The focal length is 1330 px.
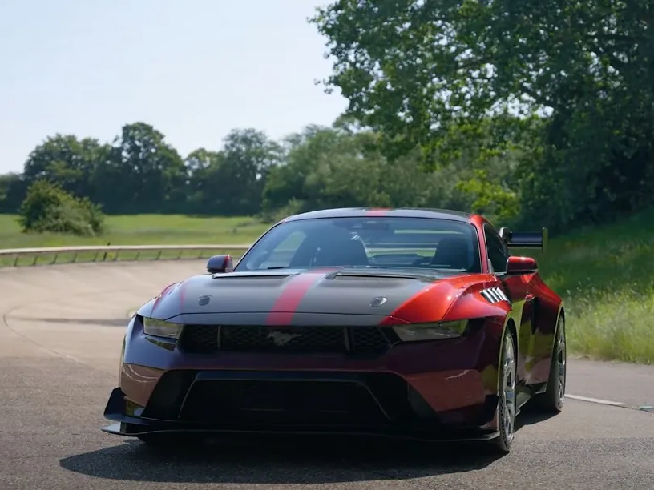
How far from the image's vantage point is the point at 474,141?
152 ft

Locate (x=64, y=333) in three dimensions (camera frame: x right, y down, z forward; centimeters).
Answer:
(-448, 151, 2276)

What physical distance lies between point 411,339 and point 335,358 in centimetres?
40

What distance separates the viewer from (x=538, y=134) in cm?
4390

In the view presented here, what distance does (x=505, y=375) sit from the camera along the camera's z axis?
23.9ft

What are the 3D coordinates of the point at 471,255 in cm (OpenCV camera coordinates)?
(90, 7, 832)

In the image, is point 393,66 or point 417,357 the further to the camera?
point 393,66

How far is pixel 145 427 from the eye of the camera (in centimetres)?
699

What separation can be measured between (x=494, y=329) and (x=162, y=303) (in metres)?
1.79

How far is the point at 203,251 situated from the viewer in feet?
210

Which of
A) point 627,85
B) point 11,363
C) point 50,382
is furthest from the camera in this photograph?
point 627,85

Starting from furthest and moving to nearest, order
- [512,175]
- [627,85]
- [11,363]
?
[512,175] > [627,85] > [11,363]

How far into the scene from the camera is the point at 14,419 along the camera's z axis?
8.92 meters

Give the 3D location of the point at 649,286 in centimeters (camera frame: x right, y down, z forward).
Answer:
(632, 81, 2610)

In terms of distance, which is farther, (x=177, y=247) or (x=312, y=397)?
(x=177, y=247)

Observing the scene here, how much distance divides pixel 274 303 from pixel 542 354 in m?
2.87

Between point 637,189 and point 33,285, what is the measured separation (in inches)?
747

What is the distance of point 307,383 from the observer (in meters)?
6.60

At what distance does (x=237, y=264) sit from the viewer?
28.3 ft

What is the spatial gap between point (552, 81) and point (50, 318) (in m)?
17.0

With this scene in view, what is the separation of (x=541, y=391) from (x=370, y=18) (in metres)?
34.1

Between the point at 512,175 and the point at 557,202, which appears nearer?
the point at 557,202

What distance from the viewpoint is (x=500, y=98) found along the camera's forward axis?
40992 millimetres
